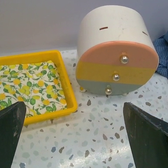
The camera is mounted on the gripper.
Which one is the hand closer to, the leaf-patterned cloth at (x=7, y=84) or the round drawer box at (x=115, y=28)?
Options: the round drawer box | the leaf-patterned cloth
-> the round drawer box
